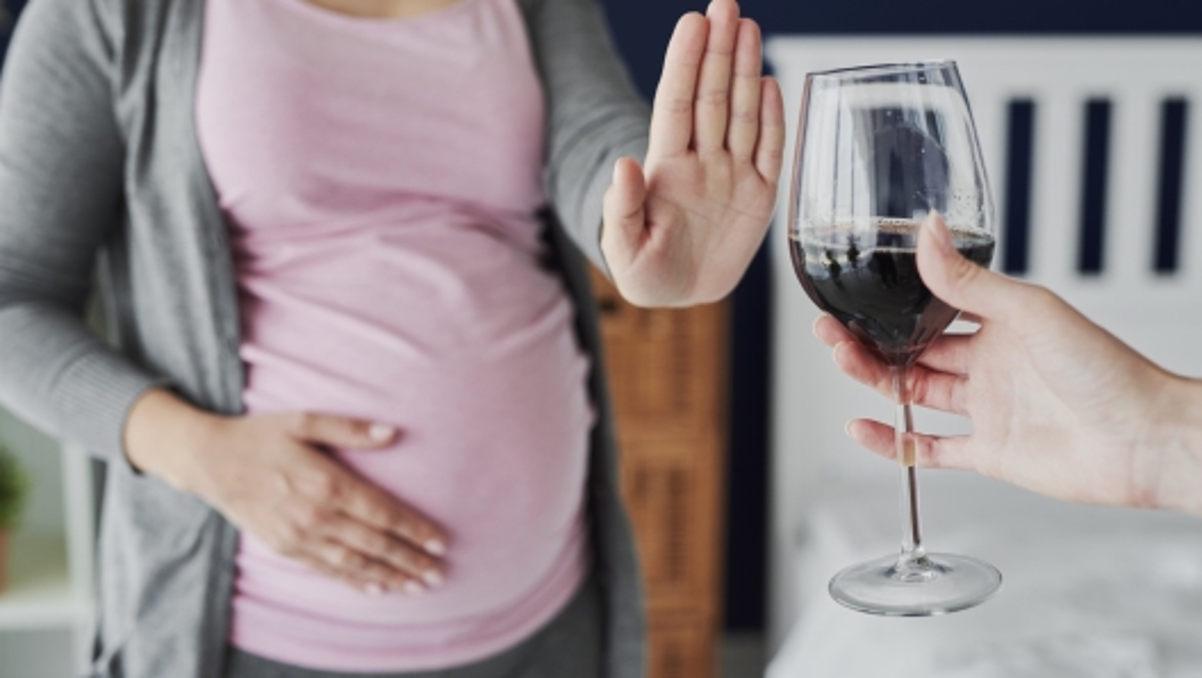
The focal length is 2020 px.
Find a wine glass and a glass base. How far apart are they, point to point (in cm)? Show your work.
Wine glass: pixel (875, 271), depth ~ 79.4 cm
Glass base: pixel (916, 585), depth ~ 80.9 cm
Offset across the image ~ 12.7 cm
Depth offset = 80.9 - 79.4 = 1.5 cm
Straight-line distance = sqrt(offset across the image**2 + depth offset**2) = sqrt(12.7**2 + 1.5**2) = 12.8 cm
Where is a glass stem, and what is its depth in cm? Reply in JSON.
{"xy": [907, 476], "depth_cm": 80.8}
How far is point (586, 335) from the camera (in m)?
1.165
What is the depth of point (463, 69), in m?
1.100
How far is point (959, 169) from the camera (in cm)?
78.3
